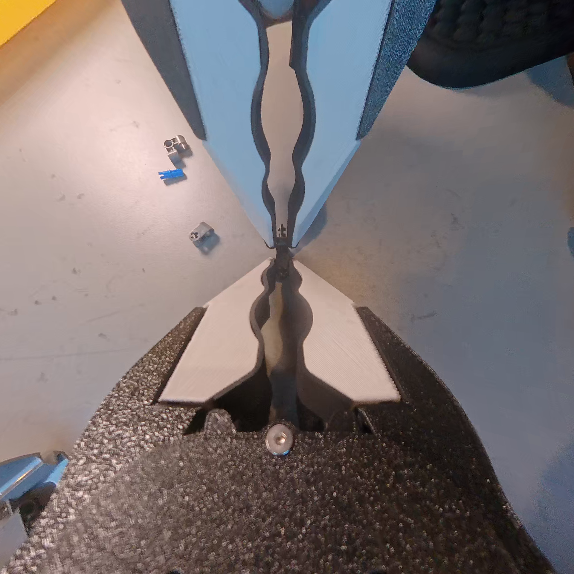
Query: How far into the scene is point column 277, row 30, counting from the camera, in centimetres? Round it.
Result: 20 centimetres.
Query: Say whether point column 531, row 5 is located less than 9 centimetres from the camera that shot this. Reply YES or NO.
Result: NO.
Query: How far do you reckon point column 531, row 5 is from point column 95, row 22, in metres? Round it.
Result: 0.35 metres.
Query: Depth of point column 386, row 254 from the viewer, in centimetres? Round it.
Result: 16 centimetres.
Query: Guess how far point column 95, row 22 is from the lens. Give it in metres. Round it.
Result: 0.20 metres.
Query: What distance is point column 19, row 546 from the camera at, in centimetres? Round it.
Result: 11 centimetres.
